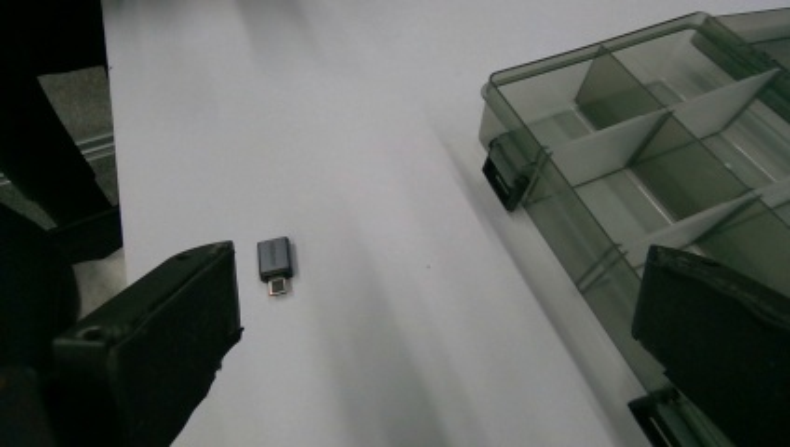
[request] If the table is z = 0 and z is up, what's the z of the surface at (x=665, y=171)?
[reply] 1.9 cm
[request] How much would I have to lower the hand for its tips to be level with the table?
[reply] 7.1 cm
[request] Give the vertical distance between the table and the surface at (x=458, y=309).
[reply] 0.0 cm
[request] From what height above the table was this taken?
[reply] 17.2 cm
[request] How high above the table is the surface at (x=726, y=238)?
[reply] 1.8 cm
